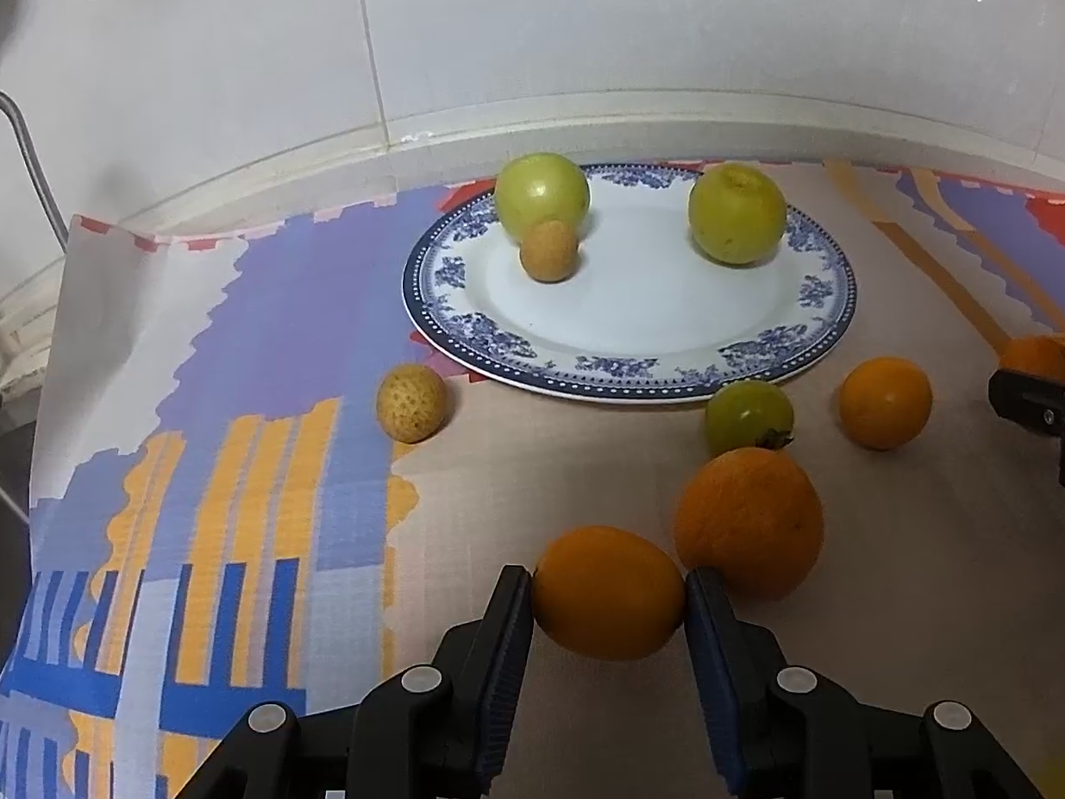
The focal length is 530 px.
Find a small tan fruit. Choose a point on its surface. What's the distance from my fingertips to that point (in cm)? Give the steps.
Where the fingertips would meet: at (606, 584), depth ≈ 13.1 cm
Small tan fruit: at (548, 250), depth ≈ 22.6 cm
Ahead = object depth − fingertip depth = 22.6 − 13.1 = 9.5 cm
Right of the fingertips ≈ -2.6 cm
Down from the fingertips ≈ -12.3 cm
Distance = √(ahead² + right² + down²) = √(9.5² + (-2.6)² + (-12.3)²) = 15.8 cm
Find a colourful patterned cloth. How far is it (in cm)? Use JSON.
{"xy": [269, 395], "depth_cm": 20.2}
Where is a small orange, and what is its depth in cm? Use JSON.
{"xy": [609, 593], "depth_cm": 10.9}
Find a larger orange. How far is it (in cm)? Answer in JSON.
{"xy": [748, 520], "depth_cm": 12.1}
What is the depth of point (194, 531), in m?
0.157
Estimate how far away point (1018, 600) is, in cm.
13.3
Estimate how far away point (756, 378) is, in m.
0.182
